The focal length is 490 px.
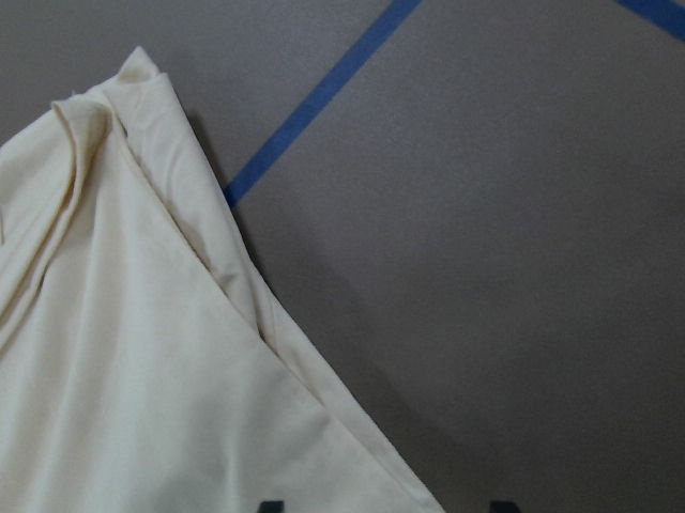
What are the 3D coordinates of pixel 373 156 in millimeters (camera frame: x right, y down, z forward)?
(12, -40, 201)

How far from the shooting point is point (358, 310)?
0.633 feet

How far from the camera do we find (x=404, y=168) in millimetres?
196

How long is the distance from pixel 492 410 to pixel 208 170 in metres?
0.153

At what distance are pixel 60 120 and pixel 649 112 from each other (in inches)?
9.98

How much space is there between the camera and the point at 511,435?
0.549 ft

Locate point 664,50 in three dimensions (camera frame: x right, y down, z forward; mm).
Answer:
(111, -71, 171)

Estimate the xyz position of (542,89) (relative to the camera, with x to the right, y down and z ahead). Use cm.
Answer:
(7.3, -6.1, 18.3)

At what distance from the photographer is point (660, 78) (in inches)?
6.68

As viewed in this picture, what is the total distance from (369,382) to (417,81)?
12.0cm

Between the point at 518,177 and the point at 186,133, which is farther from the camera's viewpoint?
the point at 186,133

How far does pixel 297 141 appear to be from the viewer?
21.4cm

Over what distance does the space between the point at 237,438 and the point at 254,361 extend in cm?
3.1

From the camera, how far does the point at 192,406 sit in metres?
0.207

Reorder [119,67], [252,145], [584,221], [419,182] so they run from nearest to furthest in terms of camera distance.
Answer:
[584,221], [419,182], [252,145], [119,67]

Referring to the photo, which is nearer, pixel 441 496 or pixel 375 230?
pixel 441 496

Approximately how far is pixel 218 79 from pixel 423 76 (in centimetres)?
9.8

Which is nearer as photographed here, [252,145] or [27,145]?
[252,145]

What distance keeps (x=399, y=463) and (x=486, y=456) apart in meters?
0.030

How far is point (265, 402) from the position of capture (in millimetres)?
197

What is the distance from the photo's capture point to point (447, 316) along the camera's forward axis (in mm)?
181

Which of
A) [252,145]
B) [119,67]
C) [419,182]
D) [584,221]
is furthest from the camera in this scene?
[119,67]

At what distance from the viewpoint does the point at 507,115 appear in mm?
185
